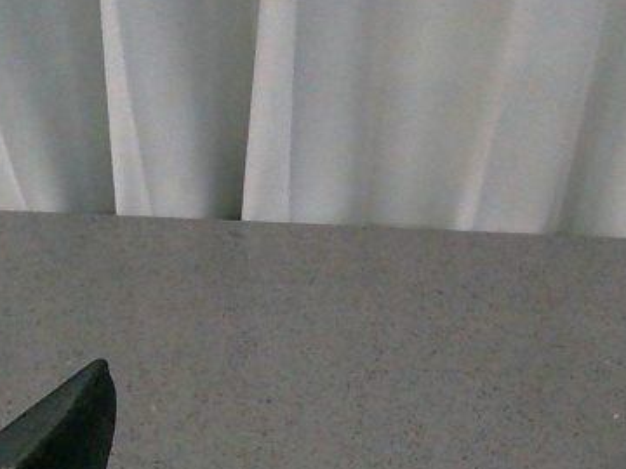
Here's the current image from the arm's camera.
Q: Between point (317, 343) and point (113, 80), what's the distance? Give it in m. Answer in a sentence.
A: Point (113, 80) lies at a distance from point (317, 343) of about 0.284 metres.
Q: I want to know how far point (26, 23) is from the camera. Give it in m. Answer in a sentence.
A: From the viewpoint of this photo, point (26, 23) is 0.601 metres away.
Q: What depth would a depth sensor at the camera report for point (113, 80)? Give it in m. Answer in a sentence.
A: In this image, the depth of point (113, 80) is roughly 0.597 metres.
Q: Please determine how far apart point (305, 282) and point (465, 124) are. Give it in m. Answer in a sentence.
A: Measured in 3D, the distance from point (305, 282) to point (465, 124) is 0.209 metres.
Q: Point (317, 343) is how far from the camera? Give it in m. Answer in a sentence.
A: Point (317, 343) lies at roughly 0.527 metres from the camera.
